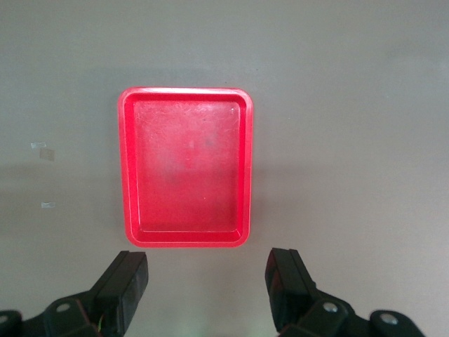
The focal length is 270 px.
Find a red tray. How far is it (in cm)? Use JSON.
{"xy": [184, 168], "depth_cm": 58.1}
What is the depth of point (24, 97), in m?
0.545
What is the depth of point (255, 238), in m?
0.618
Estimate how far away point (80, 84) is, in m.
0.544
